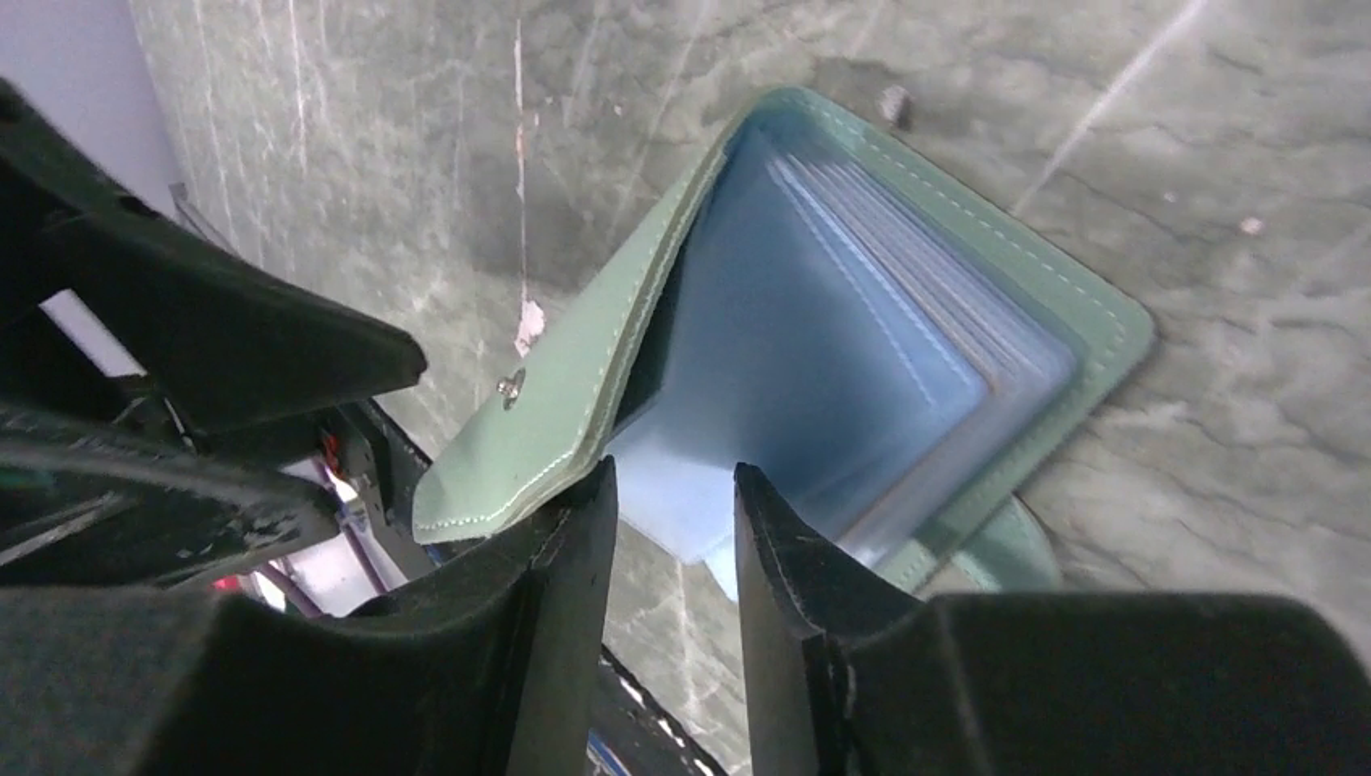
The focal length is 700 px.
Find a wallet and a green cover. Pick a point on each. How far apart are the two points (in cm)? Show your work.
Wallet: at (830, 327), depth ≈ 13.8 cm
Green cover: at (526, 448), depth ≈ 13.5 cm
Offset across the image ≈ 6.4 cm
Depth offset = 13.8 − 13.5 = 0.3 cm
Total distance = √(offset across the image² + depth offset²) = √(6.4² + 0.3²) = 6.4 cm
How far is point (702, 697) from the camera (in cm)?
23.9
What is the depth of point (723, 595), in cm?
20.9
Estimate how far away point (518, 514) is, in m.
0.13
